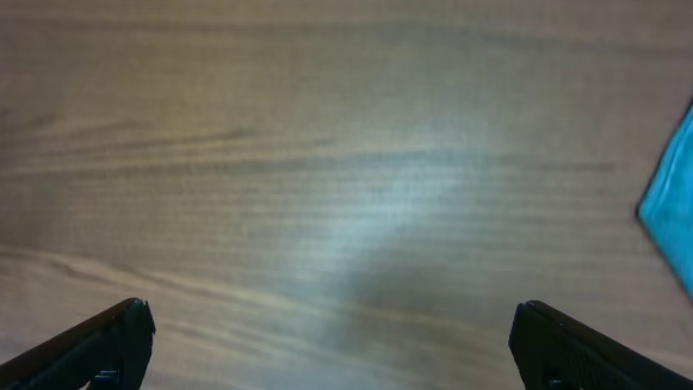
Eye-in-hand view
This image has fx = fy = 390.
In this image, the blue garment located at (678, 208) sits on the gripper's right.
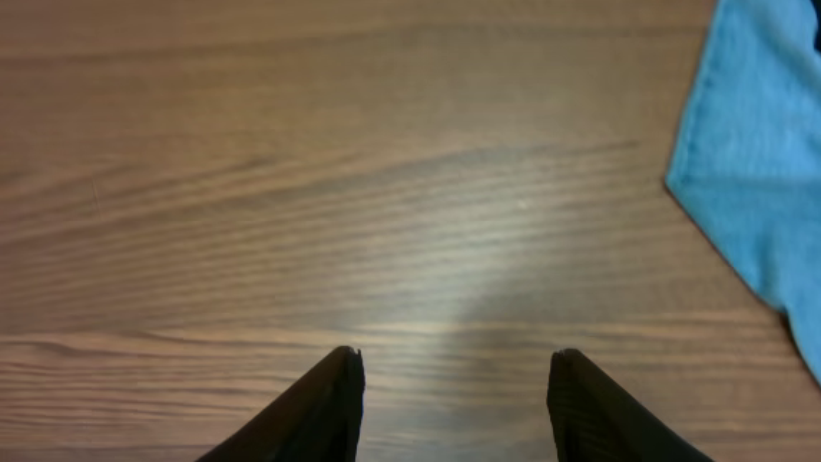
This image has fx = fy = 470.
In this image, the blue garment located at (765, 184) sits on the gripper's right.
